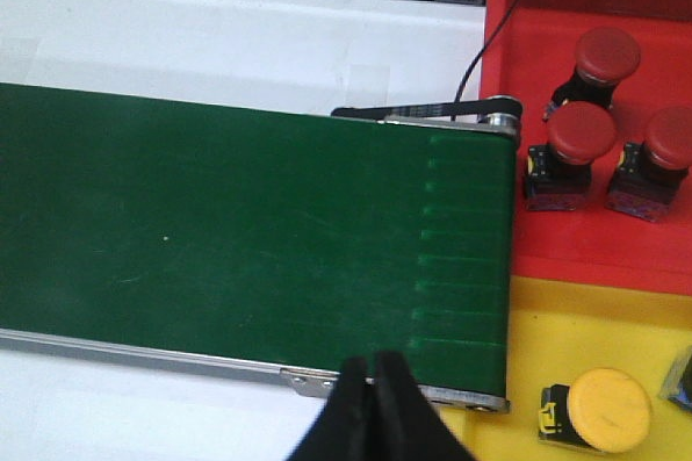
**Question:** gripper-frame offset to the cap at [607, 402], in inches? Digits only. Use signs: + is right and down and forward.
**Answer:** [+4.2, +3.5, +4.9]

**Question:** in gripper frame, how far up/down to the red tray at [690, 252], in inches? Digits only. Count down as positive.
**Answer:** +2.5

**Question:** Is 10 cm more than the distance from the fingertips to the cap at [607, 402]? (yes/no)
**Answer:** no

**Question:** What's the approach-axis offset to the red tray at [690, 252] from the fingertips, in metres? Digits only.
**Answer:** 0.249

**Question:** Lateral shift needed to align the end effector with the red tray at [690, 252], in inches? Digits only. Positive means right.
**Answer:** +8.0

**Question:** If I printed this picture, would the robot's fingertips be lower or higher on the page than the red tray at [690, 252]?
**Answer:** lower

